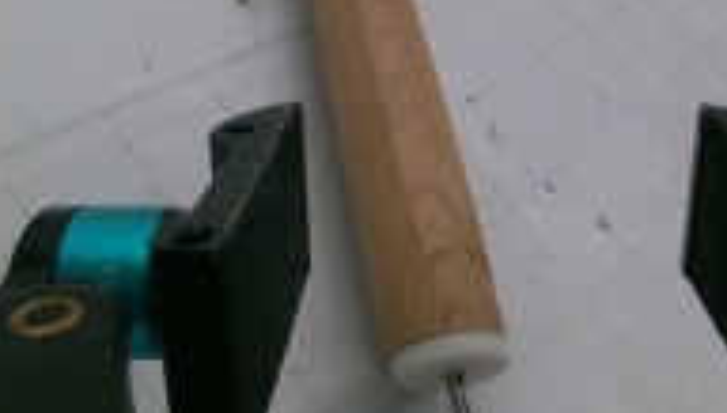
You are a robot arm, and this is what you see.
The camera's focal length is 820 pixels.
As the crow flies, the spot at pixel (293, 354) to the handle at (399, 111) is 4.6 centimetres.
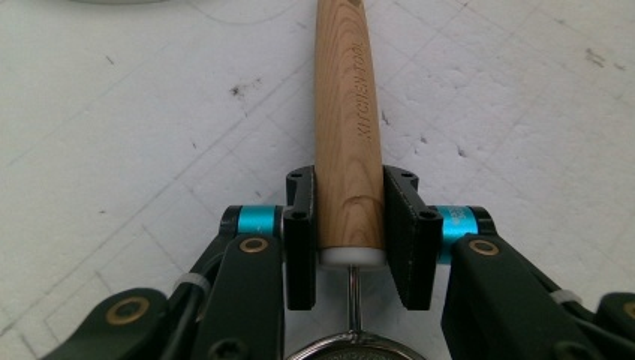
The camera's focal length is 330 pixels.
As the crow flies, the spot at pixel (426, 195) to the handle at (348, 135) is 4.3 centimetres.
